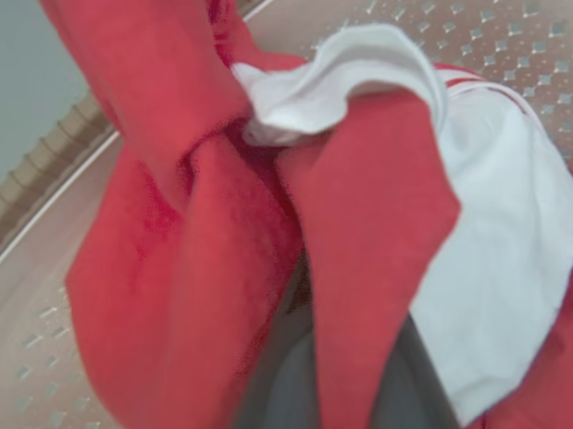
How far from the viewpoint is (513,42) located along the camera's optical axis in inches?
6.76

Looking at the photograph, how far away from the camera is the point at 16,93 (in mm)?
320

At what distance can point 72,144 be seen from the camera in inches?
5.65

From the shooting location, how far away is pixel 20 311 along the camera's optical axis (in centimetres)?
17.5

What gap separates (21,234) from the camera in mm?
154

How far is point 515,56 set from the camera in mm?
178

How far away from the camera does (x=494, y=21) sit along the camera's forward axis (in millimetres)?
168

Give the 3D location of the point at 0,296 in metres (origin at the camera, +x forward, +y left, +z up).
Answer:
(0.164, 0.095, -0.028)

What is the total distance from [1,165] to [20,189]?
0.210 metres

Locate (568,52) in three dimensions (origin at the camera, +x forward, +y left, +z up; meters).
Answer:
(0.156, -0.107, 0.062)

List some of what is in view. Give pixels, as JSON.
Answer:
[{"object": "clothing", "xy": [177, 262]}]

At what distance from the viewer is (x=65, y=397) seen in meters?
0.206

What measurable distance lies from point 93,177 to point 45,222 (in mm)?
22
